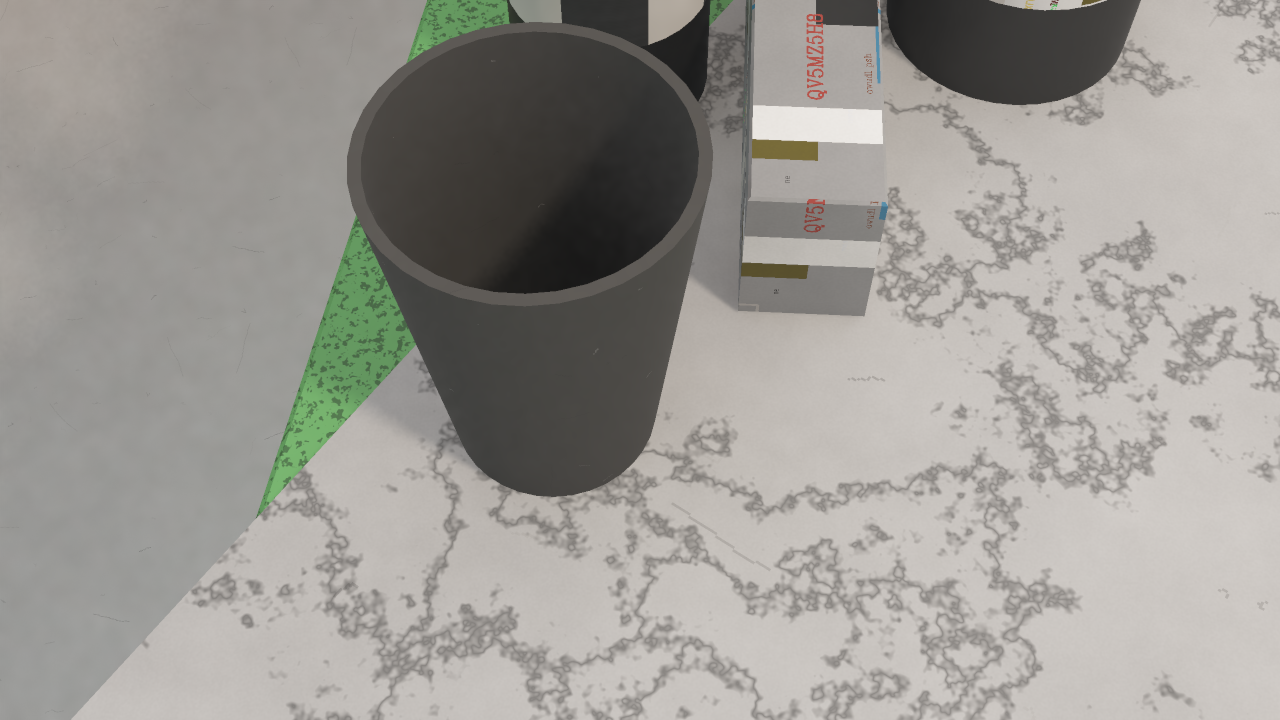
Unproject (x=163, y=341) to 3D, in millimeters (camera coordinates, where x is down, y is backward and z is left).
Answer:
(-14, -1189, 373)

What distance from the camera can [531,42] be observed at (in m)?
0.34

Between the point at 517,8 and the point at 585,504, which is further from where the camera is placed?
the point at 517,8

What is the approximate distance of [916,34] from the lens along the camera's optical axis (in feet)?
1.53

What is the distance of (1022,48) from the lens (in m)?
0.45

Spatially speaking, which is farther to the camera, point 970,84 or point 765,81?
point 970,84

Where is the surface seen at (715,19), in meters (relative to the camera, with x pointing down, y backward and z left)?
(-0.109, -0.487, -0.024)

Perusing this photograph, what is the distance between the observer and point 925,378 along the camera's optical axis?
41.3 centimetres

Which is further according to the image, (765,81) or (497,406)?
(765,81)

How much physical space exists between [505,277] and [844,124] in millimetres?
97

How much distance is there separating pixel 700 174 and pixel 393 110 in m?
0.07

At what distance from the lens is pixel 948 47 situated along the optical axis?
0.46 metres

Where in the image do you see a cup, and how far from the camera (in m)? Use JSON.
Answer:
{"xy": [537, 210], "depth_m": 0.383}

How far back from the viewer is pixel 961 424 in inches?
15.97

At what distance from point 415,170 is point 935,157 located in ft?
0.58

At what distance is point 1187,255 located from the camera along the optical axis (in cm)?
43.5

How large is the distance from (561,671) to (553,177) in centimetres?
12.1

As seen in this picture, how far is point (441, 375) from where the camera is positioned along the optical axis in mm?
350
